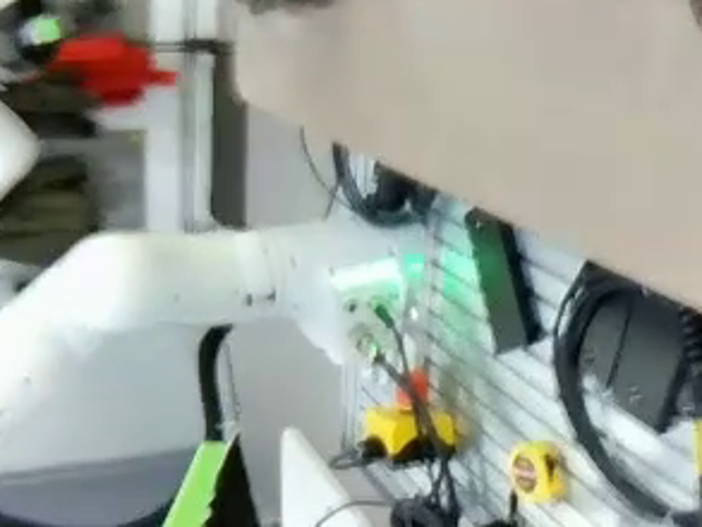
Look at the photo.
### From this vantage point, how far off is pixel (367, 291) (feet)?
I'd say 3.3 ft.

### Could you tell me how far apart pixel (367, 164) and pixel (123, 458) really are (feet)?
That's roughly 13.3 ft.

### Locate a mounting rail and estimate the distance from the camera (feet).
(501, 281), 2.7 ft

